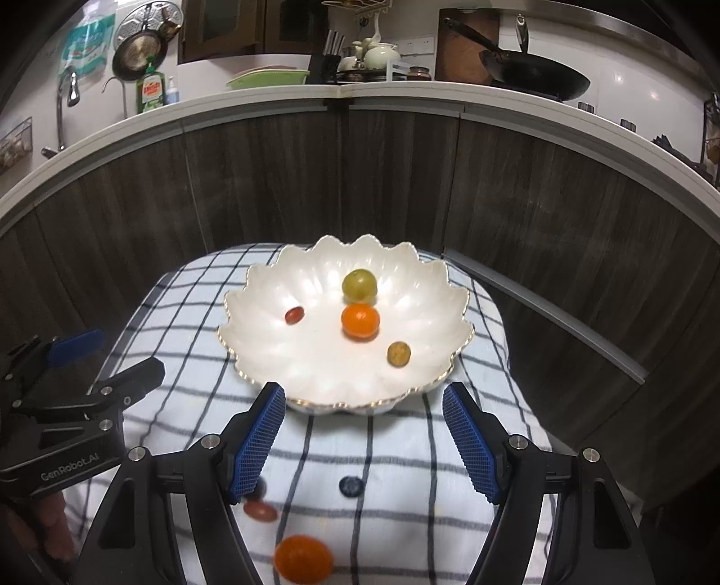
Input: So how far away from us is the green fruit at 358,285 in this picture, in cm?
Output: around 35.6 centimetres
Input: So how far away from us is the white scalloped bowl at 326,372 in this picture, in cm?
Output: around 29.8 centimetres
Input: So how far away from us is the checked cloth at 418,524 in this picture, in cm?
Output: around 17.7 centimetres
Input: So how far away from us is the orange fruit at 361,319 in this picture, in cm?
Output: around 31.7 centimetres
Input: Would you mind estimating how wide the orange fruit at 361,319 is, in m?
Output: around 0.045 metres
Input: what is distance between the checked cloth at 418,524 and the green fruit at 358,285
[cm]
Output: around 28.2 centimetres
